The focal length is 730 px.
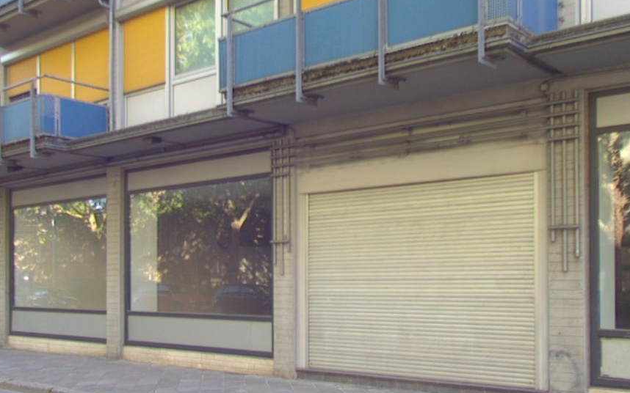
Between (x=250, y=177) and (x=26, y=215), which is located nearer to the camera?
(x=250, y=177)

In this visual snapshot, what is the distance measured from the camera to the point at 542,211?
8.42 meters

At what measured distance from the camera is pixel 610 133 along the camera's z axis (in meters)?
8.30

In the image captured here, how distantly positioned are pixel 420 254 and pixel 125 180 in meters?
6.13

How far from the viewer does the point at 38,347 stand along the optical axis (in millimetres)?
14337

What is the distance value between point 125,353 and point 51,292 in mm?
4330

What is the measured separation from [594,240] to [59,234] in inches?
476

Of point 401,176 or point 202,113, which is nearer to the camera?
point 401,176

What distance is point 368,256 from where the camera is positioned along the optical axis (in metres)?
9.76

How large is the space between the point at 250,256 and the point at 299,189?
36.8ft

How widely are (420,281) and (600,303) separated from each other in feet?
7.02

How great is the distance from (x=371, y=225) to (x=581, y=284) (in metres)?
2.80

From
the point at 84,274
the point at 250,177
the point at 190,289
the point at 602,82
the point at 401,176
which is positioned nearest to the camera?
the point at 602,82

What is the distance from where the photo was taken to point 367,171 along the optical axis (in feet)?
32.5

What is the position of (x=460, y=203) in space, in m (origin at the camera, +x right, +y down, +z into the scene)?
(1.75, 0.10, 9.07)

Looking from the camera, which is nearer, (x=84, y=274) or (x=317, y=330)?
(x=317, y=330)

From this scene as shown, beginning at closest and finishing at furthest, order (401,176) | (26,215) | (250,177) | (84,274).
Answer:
(401,176) < (250,177) < (26,215) < (84,274)

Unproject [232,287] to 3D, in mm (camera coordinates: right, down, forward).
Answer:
(-2377, 2543, 20788)

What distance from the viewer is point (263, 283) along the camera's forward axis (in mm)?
21841

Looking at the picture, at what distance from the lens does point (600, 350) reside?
799cm

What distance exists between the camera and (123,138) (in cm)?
1142

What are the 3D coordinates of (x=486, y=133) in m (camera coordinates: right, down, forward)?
(1.97, -0.69, 8.75)

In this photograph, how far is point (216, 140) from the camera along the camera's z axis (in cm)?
1153
